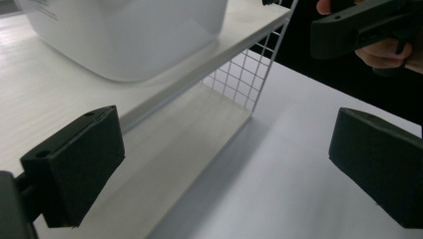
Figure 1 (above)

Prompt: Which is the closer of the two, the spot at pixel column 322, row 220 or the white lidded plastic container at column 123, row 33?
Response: The white lidded plastic container at column 123, row 33 is nearer the lens.

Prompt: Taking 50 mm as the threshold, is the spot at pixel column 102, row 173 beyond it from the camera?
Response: Yep

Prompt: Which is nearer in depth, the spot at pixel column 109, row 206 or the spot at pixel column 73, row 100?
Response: The spot at pixel column 73, row 100 is closer.

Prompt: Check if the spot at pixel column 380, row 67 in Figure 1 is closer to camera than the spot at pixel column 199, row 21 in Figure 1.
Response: Nope

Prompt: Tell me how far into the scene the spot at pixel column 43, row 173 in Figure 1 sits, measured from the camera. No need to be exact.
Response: It's 53 mm away.

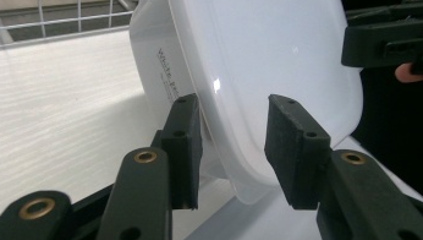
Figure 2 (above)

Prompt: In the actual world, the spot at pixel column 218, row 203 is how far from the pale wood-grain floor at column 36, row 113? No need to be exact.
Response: I get 279 mm.

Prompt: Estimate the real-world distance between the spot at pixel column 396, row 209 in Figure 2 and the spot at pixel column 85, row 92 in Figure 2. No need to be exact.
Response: Roughly 435 mm.

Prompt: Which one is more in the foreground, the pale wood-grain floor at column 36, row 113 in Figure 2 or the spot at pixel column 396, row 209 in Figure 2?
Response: I'd say the spot at pixel column 396, row 209 in Figure 2.

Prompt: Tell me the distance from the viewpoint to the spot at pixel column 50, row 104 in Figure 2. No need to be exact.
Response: Its depth is about 382 mm.

